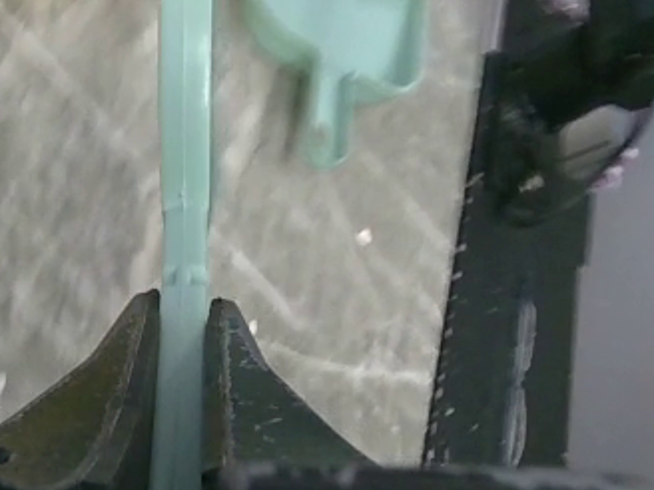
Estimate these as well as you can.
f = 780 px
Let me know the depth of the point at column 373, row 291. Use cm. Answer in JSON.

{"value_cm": 49.8}

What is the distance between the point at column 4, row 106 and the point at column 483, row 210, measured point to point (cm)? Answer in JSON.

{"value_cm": 33.7}

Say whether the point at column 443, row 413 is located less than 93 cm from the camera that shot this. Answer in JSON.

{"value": true}

